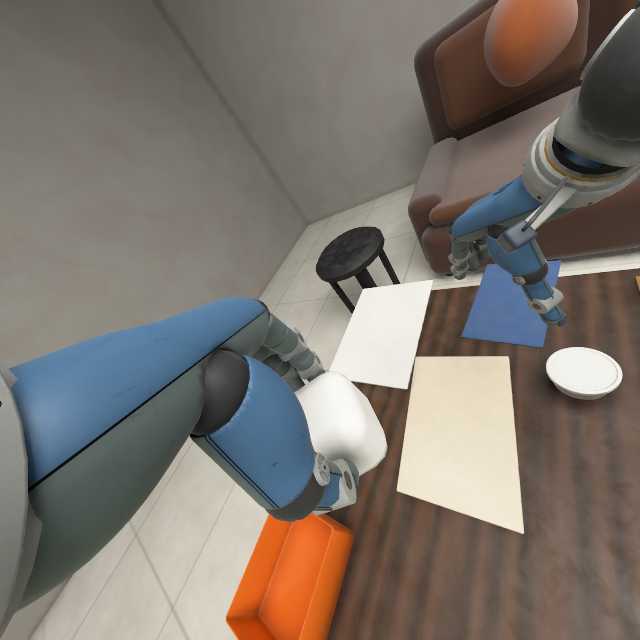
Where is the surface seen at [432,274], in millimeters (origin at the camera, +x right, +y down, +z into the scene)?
(669, -271, 1486)

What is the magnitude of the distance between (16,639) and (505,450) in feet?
8.881

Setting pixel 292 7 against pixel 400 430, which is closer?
pixel 400 430

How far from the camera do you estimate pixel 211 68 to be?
2.246 meters

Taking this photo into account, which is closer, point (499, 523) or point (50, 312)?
point (499, 523)

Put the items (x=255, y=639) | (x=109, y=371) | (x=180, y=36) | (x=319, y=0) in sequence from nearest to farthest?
1. (x=109, y=371)
2. (x=255, y=639)
3. (x=319, y=0)
4. (x=180, y=36)

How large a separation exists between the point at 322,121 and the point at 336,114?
147 mm

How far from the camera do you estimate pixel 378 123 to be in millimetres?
2086

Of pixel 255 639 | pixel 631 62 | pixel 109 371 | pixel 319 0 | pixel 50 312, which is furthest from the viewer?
pixel 319 0

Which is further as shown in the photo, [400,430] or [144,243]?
[144,243]

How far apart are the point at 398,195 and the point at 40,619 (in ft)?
12.761

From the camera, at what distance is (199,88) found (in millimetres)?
2258

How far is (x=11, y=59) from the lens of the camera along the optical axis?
4.734ft

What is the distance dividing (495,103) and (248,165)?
85.51 inches

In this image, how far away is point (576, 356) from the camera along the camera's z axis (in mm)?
513

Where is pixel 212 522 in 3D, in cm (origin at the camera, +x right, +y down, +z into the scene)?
(-53.7, 101.1, 124.7)

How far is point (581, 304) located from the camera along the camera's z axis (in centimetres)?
61.1

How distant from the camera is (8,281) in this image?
55.46 inches

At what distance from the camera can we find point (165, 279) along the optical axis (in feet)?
6.569

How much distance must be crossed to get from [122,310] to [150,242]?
56.0 cm

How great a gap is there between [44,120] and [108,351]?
8.221 feet

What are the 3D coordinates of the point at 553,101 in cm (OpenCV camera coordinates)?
(114.0, -106.7, 121.9)

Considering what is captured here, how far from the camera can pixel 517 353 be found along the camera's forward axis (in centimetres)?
62.1
